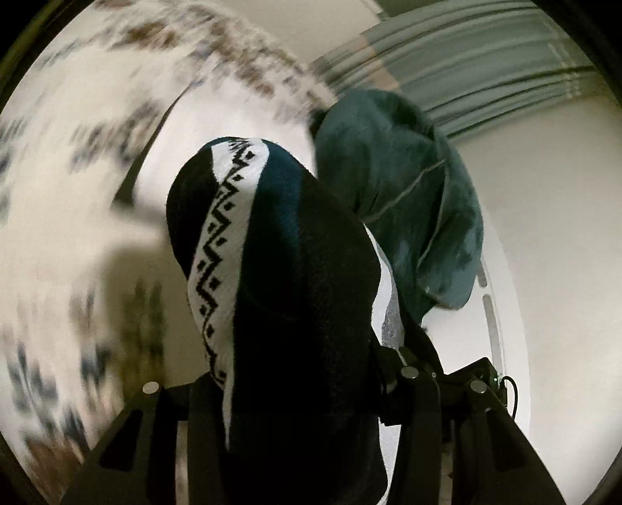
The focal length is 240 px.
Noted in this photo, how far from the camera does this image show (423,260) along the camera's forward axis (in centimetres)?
65.6

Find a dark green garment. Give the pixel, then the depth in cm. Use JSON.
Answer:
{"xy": [408, 202], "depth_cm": 58.3}

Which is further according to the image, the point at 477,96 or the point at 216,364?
the point at 477,96

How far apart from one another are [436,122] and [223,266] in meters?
1.510

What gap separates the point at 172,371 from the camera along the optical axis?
0.205m

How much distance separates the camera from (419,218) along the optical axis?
619mm

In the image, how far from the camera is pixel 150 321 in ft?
0.668

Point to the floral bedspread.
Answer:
[78, 155]

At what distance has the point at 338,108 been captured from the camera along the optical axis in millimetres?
565

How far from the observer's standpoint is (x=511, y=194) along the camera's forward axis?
87.9cm

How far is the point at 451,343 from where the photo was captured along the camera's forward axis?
808mm

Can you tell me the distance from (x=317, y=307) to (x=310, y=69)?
3.935 ft

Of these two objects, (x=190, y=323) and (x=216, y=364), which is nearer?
(x=216, y=364)

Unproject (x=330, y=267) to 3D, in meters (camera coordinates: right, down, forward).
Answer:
(0.006, 0.002, 0.081)

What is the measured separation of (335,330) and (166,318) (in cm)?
22.6

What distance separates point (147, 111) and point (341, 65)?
39.89 inches

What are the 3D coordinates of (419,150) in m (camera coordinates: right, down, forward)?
(0.323, -0.341, 0.627)

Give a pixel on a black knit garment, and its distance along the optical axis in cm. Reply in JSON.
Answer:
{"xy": [295, 295], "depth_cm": 7.3}

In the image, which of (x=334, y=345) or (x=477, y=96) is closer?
(x=334, y=345)

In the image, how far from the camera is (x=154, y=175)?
0.802 ft
